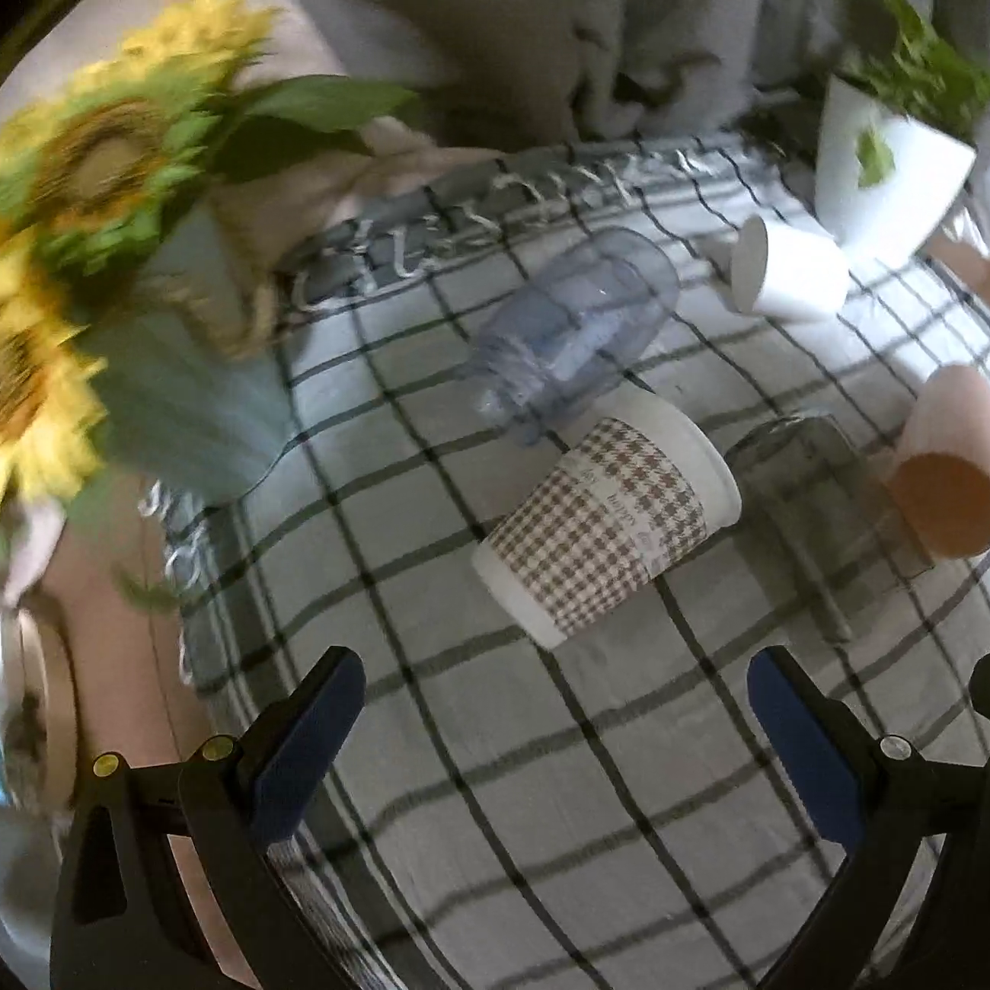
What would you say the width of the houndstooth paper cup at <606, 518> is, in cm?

5.7 cm

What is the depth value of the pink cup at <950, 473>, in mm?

169 mm

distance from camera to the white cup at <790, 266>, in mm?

224 mm

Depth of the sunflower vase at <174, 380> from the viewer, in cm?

14.7 cm

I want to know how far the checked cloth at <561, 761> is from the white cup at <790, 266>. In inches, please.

11.4 in

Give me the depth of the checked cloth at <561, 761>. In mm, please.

182 mm

